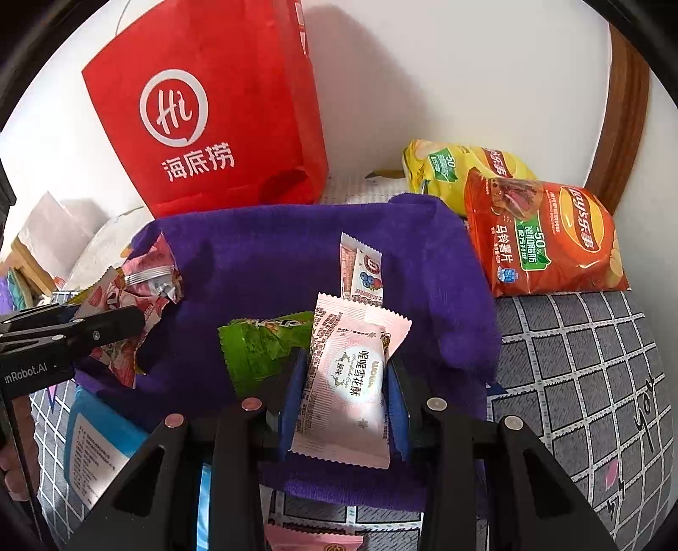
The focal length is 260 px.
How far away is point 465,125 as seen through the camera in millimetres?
272

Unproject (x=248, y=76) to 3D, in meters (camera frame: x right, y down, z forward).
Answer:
(-0.075, -0.165, 0.144)

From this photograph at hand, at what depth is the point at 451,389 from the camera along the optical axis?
126 mm

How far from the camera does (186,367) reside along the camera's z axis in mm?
170

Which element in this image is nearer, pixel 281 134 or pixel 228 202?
pixel 281 134

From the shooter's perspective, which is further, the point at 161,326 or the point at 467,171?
the point at 467,171

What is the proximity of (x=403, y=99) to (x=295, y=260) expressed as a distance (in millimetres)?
242

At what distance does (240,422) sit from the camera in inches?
2.60

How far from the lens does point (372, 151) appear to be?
0.317 m

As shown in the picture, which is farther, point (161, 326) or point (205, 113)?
point (161, 326)

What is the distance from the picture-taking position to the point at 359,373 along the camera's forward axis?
0.341 ft

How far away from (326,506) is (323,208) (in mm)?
223

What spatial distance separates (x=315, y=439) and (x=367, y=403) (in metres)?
0.029

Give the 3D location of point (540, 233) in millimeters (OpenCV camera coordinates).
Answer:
(156, -44, 163)

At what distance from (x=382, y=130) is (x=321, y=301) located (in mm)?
275

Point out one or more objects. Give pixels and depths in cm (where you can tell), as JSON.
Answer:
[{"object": "yellow chip bag", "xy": [458, 170], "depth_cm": 22.1}, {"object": "pale pink nougat packet", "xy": [352, 373], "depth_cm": 10.4}, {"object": "red paper bag", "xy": [212, 119], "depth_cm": 17.0}, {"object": "checked cover", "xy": [585, 360]}, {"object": "green packet", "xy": [263, 348], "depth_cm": 12.6}, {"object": "white berry bar", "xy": [362, 271], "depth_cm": 16.5}]

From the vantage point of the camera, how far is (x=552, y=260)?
15.9 cm

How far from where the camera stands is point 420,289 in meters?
0.186
